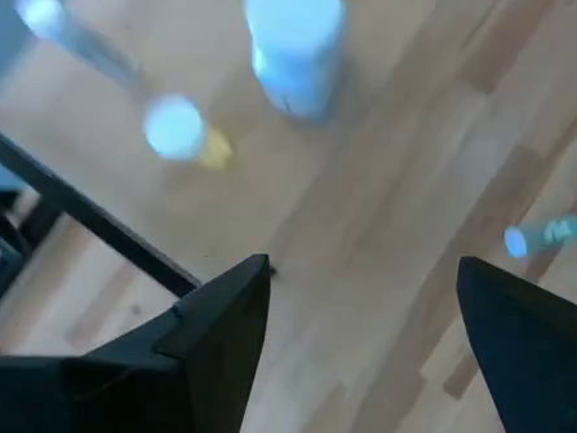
In this frame rotated by 180 degrees, is the white bottle located at 296,10 to the left or right of the white cap located at 174,131?
Answer: Left.
If the photo were rotated a quarter turn counterclockwise, would the white cap located at 174,131 end up nearer the top or bottom?
Answer: Bottom.
